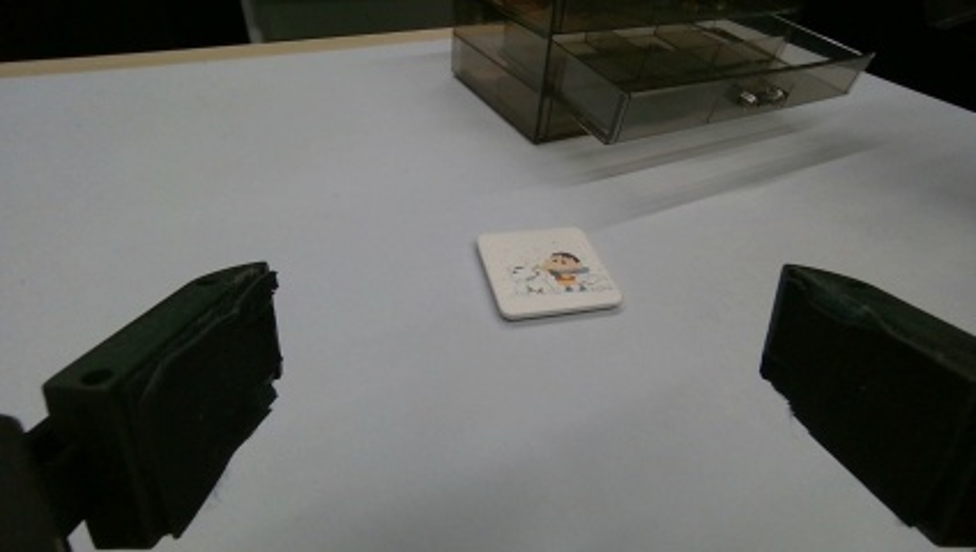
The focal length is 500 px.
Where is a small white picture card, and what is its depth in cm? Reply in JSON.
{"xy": [546, 272], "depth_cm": 23.6}
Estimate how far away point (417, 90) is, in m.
0.392
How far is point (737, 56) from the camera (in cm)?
38.1
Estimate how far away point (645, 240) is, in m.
0.271
